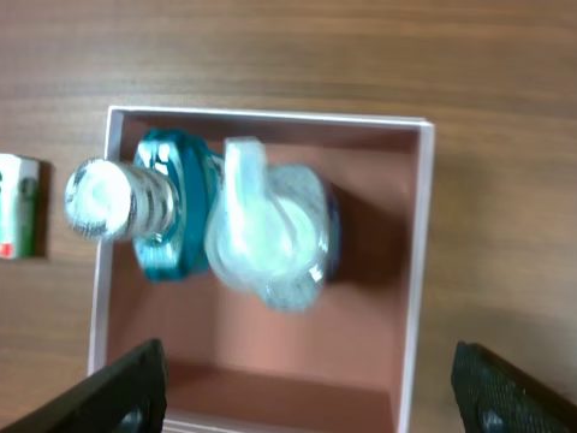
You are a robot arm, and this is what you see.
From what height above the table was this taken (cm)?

31.2 centimetres.

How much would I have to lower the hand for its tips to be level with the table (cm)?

21.8 centimetres.

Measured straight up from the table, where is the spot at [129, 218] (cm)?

17.3 centimetres.

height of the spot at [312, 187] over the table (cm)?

10.6 centimetres.

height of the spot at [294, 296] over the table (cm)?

10.0 centimetres.

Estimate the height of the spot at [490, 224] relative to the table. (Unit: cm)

0.0 centimetres.

